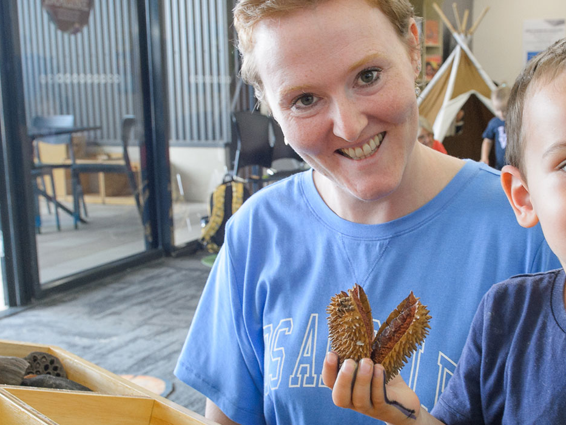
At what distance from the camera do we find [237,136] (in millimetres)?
5331

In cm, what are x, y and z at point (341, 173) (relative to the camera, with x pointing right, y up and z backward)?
(9, 6, -107)

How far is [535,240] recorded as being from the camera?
1.03m

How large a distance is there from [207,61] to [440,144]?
189cm

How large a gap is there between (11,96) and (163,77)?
4.20 feet

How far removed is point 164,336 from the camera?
3.37 meters

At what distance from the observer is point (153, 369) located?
2.97 meters

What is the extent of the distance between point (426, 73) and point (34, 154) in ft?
19.2

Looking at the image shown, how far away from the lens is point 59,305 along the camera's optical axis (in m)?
3.97

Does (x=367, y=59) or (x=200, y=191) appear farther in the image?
(x=200, y=191)

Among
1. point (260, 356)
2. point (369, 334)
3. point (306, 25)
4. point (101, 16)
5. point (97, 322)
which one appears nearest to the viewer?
point (369, 334)

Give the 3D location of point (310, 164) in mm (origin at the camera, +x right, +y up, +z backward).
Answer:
(42, 72, -1106)

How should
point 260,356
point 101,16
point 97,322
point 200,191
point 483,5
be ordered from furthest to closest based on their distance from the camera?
point 483,5 > point 200,191 > point 101,16 > point 97,322 > point 260,356

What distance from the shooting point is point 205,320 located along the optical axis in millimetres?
1324

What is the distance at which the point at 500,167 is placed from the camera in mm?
5452

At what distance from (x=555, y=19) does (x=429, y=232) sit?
11450 mm

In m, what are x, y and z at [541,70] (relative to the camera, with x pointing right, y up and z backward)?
(0.29, 0.16, -0.80)

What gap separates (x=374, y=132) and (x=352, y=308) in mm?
337

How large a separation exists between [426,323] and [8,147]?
3.40 m

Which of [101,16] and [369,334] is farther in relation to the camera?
[101,16]

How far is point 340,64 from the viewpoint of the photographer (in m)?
0.99

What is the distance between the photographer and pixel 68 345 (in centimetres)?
331

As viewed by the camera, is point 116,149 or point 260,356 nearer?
point 260,356
